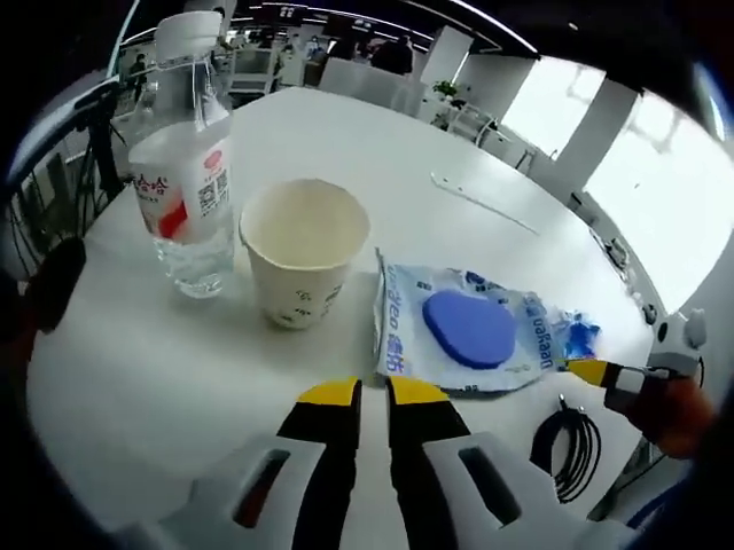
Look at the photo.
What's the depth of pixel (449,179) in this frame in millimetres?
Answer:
444
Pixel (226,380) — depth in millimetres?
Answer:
120
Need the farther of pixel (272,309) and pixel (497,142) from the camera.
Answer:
pixel (497,142)
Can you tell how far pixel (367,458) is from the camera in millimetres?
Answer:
118
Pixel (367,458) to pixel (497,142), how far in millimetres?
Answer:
3667
